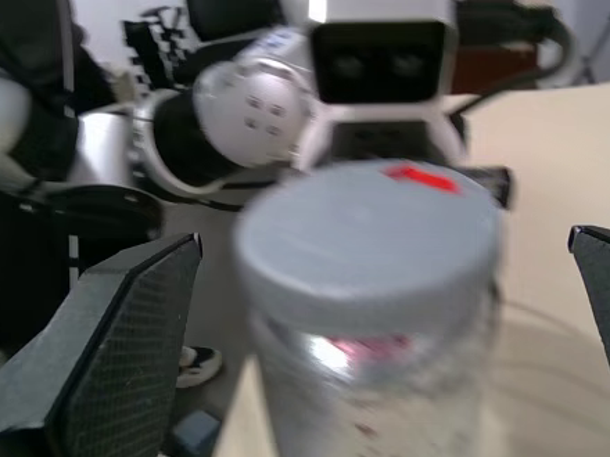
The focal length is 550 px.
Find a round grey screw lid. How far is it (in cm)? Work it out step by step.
Position in the image: (377, 247)
Edges: (237, 260), (498, 238)
Span in the image = √((498 - 237)² + (260 - 238)²) = 262 px
True span ≈ 4.4 cm
Distance = focal length × true span / span in the image = 550 × 4.4 / 262 = 9.2 cm
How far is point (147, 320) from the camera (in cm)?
7.7
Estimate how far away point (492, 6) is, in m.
0.176
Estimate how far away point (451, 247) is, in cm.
8.7
